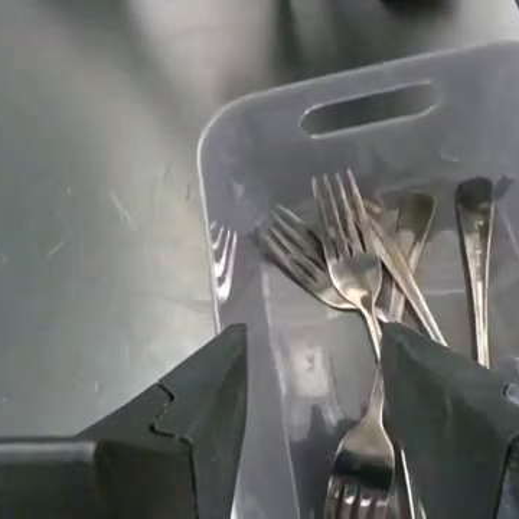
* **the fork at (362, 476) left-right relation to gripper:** right
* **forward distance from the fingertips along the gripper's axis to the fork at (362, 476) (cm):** 5
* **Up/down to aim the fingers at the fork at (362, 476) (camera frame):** down
